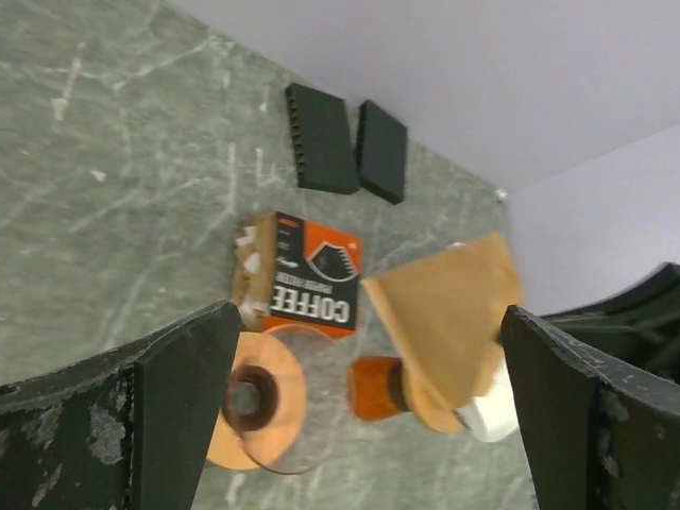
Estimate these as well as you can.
Operator: how far the brown paper coffee filter seen at <443, 296> from gripper fingers
I need it in centimetres. Tell me briefly.
Robot: It's 15.7cm.
